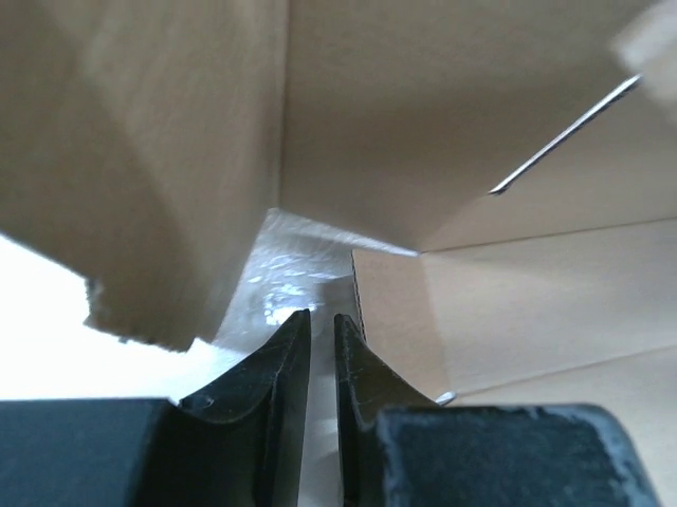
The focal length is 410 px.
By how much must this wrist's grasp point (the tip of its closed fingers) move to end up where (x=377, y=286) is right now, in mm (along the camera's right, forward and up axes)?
(21, 16, 13)

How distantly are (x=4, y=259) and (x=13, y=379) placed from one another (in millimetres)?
45

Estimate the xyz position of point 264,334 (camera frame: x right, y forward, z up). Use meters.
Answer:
(-0.031, 0.158, -0.030)

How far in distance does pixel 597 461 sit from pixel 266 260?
0.143 m

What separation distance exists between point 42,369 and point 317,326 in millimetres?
99

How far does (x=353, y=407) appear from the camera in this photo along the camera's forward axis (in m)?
0.073

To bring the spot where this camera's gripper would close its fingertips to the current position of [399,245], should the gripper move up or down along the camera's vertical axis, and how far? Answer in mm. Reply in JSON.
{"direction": "up", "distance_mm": 29}

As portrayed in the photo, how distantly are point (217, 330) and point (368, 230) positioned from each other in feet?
0.229

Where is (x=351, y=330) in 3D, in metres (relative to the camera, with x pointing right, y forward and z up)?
(0.002, 0.126, -0.022)

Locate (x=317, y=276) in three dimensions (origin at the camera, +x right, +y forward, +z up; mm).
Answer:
(-11, 165, -8)

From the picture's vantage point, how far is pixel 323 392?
0.155 m

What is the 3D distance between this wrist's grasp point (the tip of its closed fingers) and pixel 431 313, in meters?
0.045

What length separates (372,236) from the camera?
6.65 inches

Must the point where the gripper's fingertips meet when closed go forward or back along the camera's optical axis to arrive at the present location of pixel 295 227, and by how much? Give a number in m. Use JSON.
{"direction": "forward", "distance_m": 0.020}

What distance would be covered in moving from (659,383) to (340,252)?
14.9 centimetres

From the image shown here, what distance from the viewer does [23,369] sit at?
0.144 meters

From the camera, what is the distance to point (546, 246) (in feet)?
0.588

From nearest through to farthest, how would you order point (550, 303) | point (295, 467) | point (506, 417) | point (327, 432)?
1. point (506, 417)
2. point (295, 467)
3. point (327, 432)
4. point (550, 303)

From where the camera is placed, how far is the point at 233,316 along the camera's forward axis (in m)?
0.157

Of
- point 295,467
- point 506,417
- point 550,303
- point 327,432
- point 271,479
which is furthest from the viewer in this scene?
point 550,303

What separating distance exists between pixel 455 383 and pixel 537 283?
0.056 m

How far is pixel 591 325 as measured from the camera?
0.174 meters

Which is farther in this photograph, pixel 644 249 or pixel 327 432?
pixel 644 249

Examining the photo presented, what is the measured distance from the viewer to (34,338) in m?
0.147

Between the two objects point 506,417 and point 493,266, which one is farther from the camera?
point 493,266

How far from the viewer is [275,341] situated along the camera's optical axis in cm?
11.4
